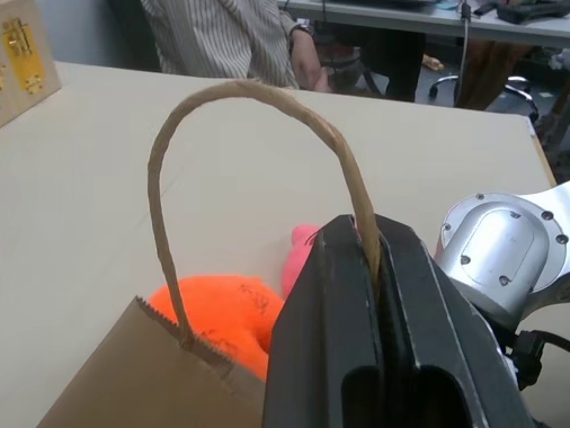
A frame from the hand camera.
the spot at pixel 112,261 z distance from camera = 41.5 cm
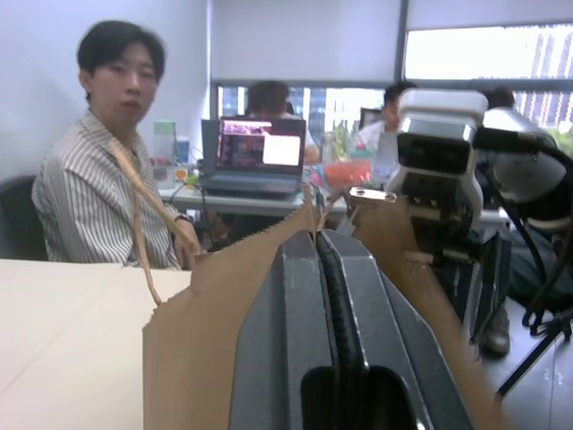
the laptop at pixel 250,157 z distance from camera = 135.6 cm
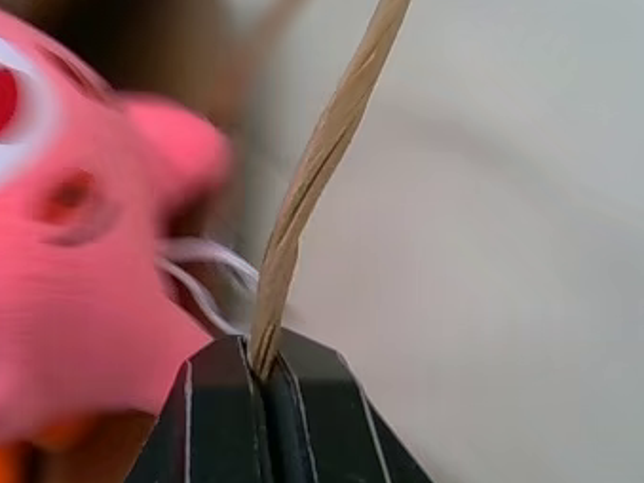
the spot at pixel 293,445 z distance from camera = 7.0 cm
